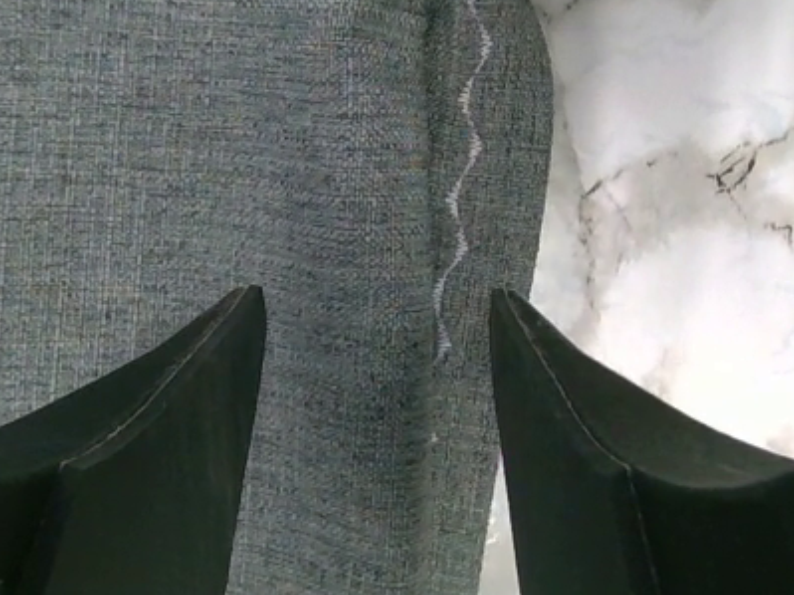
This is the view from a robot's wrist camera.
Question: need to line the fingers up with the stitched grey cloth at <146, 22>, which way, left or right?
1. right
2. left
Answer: 2.

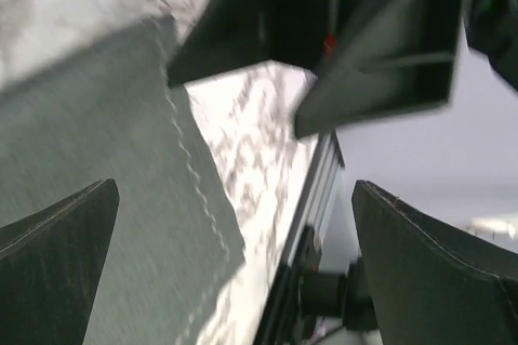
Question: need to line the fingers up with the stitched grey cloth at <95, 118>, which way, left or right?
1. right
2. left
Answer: 2.

